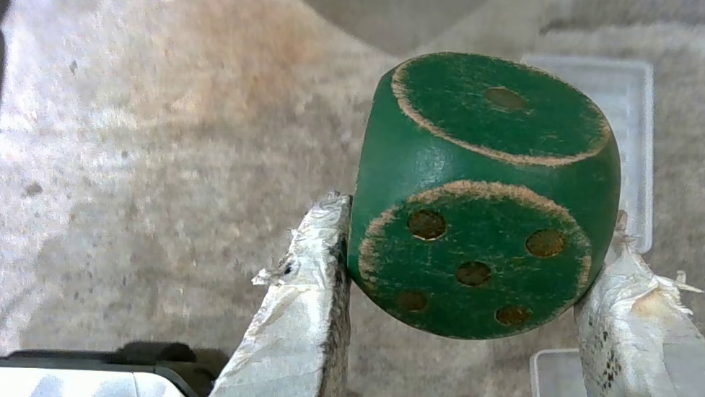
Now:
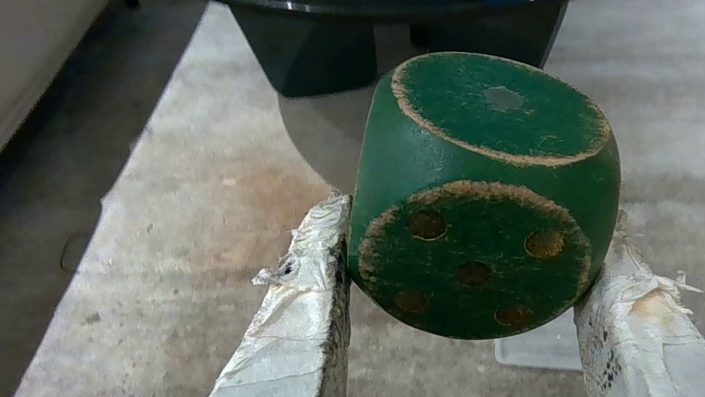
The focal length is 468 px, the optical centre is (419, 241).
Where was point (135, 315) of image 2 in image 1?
[82, 184]
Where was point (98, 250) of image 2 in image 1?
[15, 99]
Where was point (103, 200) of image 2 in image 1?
[3, 26]
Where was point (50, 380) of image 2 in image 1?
[4, 262]
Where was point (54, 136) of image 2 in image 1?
out of view
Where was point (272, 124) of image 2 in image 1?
out of view
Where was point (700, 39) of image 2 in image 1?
out of view
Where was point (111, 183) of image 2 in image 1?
[6, 0]
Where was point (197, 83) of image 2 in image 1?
out of view
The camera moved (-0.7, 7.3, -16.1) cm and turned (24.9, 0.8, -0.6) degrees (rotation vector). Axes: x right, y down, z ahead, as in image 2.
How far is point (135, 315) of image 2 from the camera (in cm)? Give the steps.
Match in image 1: (82, 184)
Lens distortion: small
Corrected for the turn = (82, 184) rotated by (-24.9, -0.8, 0.6) degrees = (57, 389)
Parallax in x = 57 - 135 = -78 px
Pixels from centre = 57 - 419 = -362 px
Depth = (focal length * move right - pixels from centre * move ahead) / parallax = (468 * (-0.7) - (-362) * (-16.1)) / (-78) = (-327.6 - 5828.2) / (-78) = -6155.8 / (-78) = 78.9 cm
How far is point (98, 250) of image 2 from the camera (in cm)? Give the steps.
Match in image 1: (15, 99)
Lens distortion: small
Corrected for the turn = (15, 99) rotated by (-24.9, -0.8, 0.6) degrees = (19, 302)
Parallax in x = 19 - 98 = -79 px
Pixels from centre = 19 - 419 = -400 px
Depth = (focal length * move right - pixels from centre * move ahead) / parallax = (468 * (-0.7) - (-400) * (-16.1)) / (-79) = (-327.6 - 6440) / (-79) = -6767.6 / (-79) = 85.7 cm
